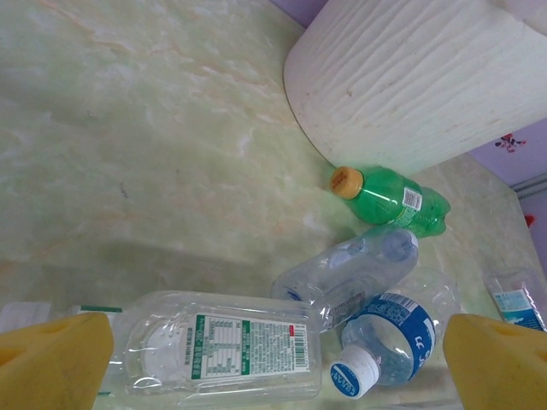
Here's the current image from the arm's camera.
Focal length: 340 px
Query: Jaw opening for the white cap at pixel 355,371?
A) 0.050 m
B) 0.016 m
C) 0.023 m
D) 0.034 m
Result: D)
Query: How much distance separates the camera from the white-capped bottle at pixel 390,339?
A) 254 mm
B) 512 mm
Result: A)
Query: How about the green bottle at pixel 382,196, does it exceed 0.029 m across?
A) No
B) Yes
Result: B)
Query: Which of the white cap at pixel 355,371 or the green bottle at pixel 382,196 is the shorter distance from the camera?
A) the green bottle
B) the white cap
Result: B)
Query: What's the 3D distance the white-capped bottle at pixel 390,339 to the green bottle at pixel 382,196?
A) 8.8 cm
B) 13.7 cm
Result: B)
